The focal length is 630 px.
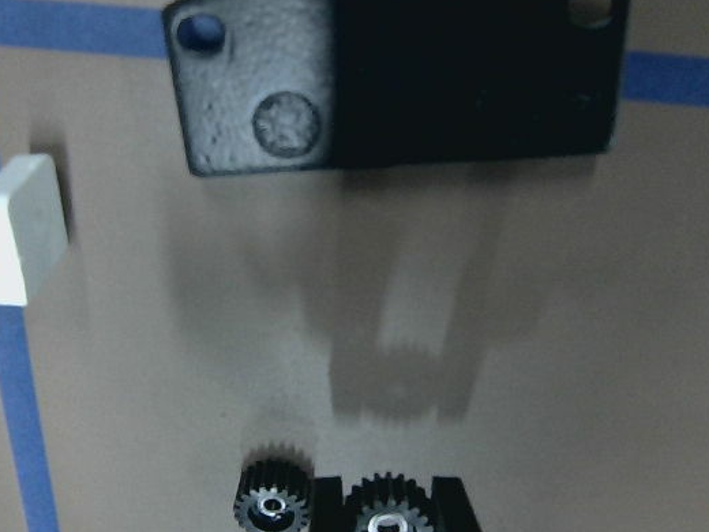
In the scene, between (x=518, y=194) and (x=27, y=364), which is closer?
(x=518, y=194)

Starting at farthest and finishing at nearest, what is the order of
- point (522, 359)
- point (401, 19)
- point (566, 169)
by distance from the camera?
point (522, 359)
point (566, 169)
point (401, 19)

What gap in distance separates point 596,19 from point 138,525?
0.18m

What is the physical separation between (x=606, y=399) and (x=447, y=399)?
1.67 inches

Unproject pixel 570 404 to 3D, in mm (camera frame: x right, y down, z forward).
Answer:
(59, 38, 172)

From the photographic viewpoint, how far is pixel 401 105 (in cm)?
12.9

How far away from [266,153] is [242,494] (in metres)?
0.10

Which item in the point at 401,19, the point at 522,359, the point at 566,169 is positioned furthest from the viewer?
the point at 522,359

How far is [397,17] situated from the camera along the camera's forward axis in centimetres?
12.3

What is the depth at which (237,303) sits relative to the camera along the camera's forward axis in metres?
0.16

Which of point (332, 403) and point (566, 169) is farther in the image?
point (332, 403)

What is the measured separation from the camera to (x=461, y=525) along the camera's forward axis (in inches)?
5.05

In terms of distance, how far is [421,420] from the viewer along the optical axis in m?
0.17

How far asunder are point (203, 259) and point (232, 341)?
2.4 cm

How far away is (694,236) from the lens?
152 mm

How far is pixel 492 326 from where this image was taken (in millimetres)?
162

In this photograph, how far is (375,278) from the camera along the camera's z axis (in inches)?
6.18

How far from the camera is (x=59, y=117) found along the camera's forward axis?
14.1cm

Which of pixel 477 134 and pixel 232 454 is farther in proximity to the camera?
pixel 232 454

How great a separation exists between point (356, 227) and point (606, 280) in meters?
0.06

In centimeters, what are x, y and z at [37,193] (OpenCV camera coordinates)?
(-6.8, -1.6, 13.4)

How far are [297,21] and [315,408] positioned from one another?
0.328 feet

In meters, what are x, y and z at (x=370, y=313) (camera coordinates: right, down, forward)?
(0.004, 0.012, 0.161)
